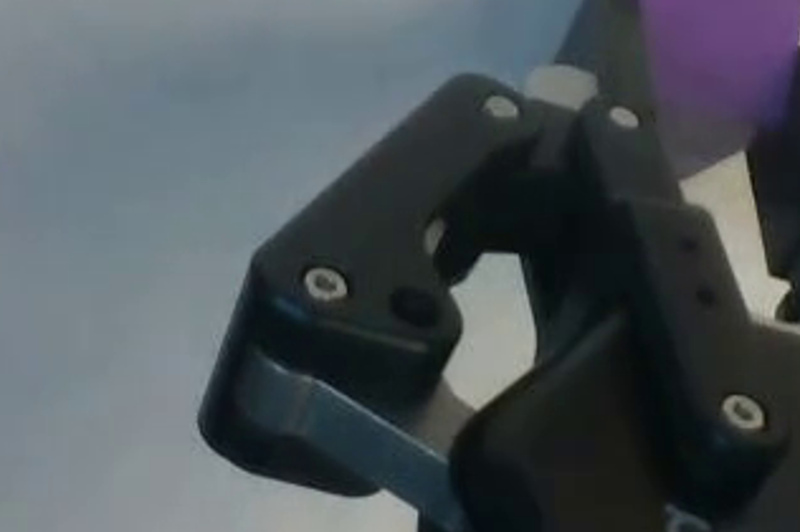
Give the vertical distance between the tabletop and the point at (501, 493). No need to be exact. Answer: 0.15 m
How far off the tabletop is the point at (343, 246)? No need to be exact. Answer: 0.12 m
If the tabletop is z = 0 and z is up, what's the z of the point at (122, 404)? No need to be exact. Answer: 0.00 m
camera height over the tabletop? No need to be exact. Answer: 0.25 m
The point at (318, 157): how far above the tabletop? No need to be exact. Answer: 0.00 m
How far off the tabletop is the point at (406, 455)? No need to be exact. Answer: 0.14 m
